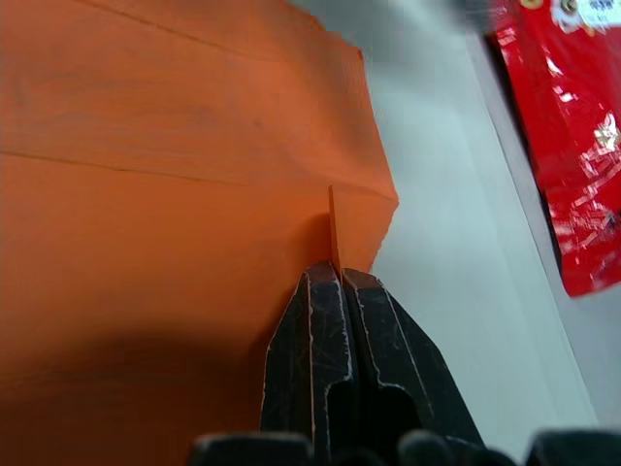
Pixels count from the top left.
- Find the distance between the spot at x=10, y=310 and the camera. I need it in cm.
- ~7.1 cm
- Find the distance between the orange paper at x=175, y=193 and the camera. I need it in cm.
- ~9.6 cm
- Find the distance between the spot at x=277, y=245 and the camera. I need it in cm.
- ~10.6 cm
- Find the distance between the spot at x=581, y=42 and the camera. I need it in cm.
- ~24.3 cm
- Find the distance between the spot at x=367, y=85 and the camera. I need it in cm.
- ~16.9 cm
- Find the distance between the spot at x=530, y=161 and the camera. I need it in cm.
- ~25.8 cm
